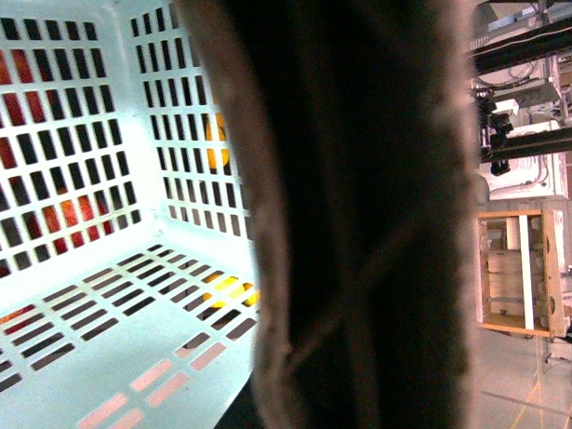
The distance from the camera to the spot at pixel column 77, row 222 comes out to 299 millimeters.
Of the spot at pixel column 146, row 95 and the spot at pixel column 98, row 412, the one sitting further away is the spot at pixel column 146, row 95.
The straight-line distance between the spot at pixel column 39, row 209 and the spot at pixel column 98, row 412 is 159 millimeters.
The distance from the camera to the spot at pixel column 39, row 209 is 274 millimeters.
The spot at pixel column 60, row 91 is at a depth of 270 millimeters.
